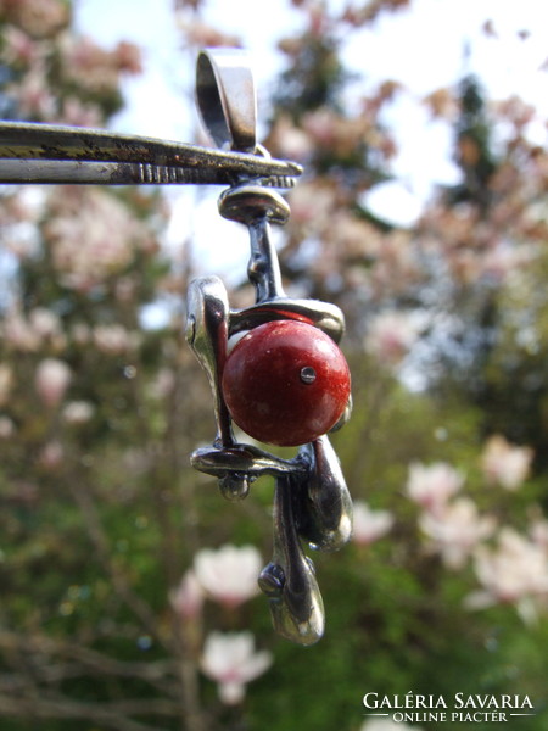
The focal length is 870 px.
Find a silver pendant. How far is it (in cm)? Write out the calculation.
Position in the image: (211, 333)
Opposite edges: (216, 50), (303, 640)
Size in pixels = √((303 - 216)² + (640 - 50)²) = 596 px
Actual size ≈ 5.6 cm
Depth = focal length × actual size / size in pixels = 870 × 5.6 / 596 = 8.2 cm
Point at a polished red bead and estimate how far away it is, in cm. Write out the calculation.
Position in the image: (286, 383)
Opposite edges: (222, 380), (350, 386)
Size in pixels = √((350 - 222)² + (386 - 380)²) = 128 px
Actual size ≈ 1.1 cm
Depth = focal length × actual size / size in pixels = 870 × 1.1 / 128 = 7.5 cm
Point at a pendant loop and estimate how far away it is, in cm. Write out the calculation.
Position in the image: (227, 98)
Opposite edges: (217, 49), (239, 151)
Size in pixels = √((239 - 217)² + (151 - 49)²) = 104 px
Actual size ≈ 1.1 cm
Depth = focal length × actual size / size in pixels = 870 × 1.1 / 104 = 9.2 cm
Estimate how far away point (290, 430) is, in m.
0.078
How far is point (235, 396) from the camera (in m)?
0.078
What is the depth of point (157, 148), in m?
0.079
